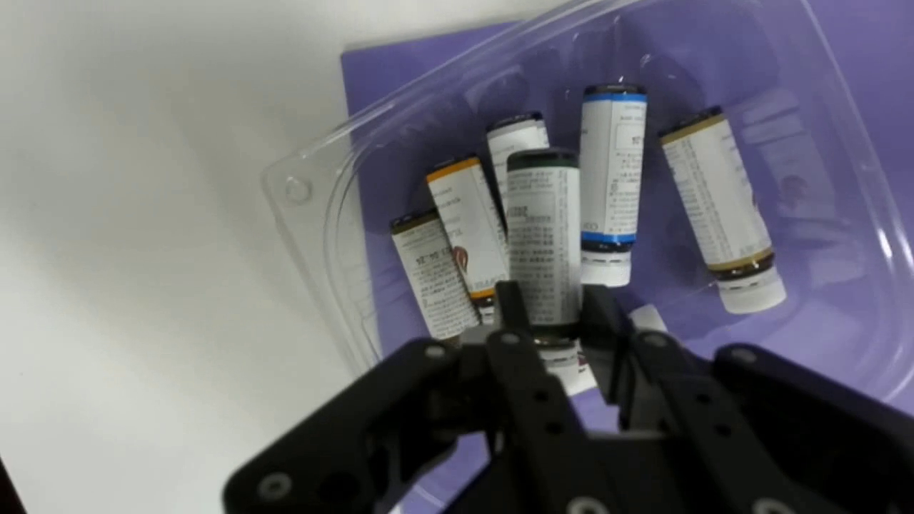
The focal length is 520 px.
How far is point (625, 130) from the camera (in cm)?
19.5
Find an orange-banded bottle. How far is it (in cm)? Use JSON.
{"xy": [468, 228], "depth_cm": 21.5}
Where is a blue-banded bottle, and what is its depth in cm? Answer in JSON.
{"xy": [613, 170], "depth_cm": 20.0}
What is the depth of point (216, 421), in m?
0.30
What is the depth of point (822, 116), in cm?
20.1
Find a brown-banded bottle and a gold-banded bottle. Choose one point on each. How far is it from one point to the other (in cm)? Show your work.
Brown-banded bottle: pixel (435, 278), depth ≈ 22.2 cm
Gold-banded bottle: pixel (720, 196), depth ≈ 19.4 cm
Offset across the image ≈ 11.1 cm
Depth offset = 22.2 - 19.4 = 2.8 cm
Straight-line distance = √(offset across the image² + depth offset²) = √(11.1² + 2.8²) = 11.4 cm
